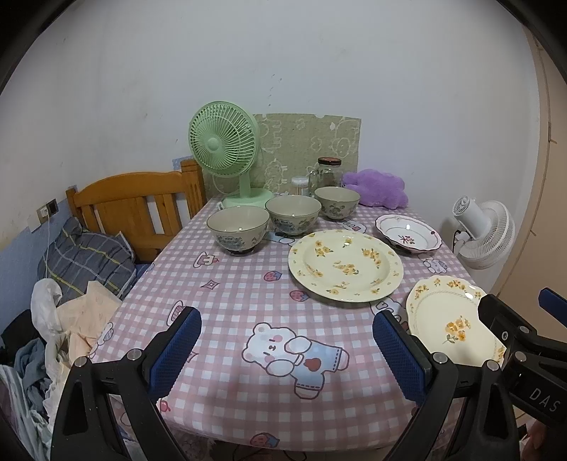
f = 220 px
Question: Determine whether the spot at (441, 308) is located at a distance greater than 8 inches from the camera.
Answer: Yes.

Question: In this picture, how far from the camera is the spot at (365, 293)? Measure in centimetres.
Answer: The camera is separated from the spot at (365, 293) by 29.5 centimetres.

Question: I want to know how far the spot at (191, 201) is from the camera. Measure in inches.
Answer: Looking through the camera, the spot at (191, 201) is about 29.8 inches away.

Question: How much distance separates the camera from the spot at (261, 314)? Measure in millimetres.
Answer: The spot at (261, 314) lies at roughly 311 millimetres from the camera.

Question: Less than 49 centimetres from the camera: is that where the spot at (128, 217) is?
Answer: No.

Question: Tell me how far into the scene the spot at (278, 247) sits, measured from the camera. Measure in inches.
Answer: In camera coordinates, the spot at (278, 247) has a depth of 18.1 inches.

